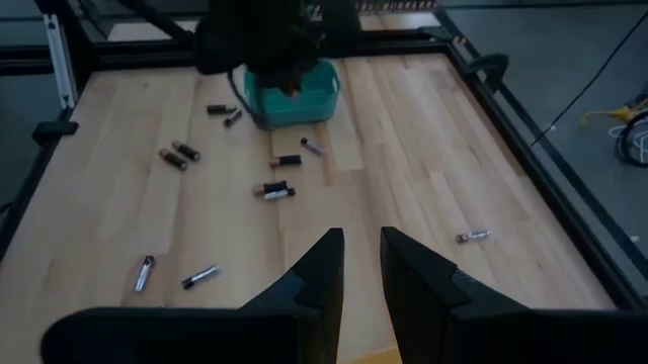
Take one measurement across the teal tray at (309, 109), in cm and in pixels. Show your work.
Physical size ≈ 15.7 cm
Edges: (248, 102), (340, 87)
Apparent size = √((340 − 248)² + (102 − 87)²) = 93 px
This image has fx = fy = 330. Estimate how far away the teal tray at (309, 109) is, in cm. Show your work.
Distance = focal length × physical size ÷ apparent size = 330 × 15.7 ÷ 93 = 55.7 cm
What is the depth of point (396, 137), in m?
0.549
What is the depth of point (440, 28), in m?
0.742
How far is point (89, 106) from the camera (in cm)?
56.6
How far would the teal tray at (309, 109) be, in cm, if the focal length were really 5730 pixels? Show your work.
Distance = focal length × physical size ÷ apparent size = 5730 × 15.7 ÷ 93 = 967.3 cm
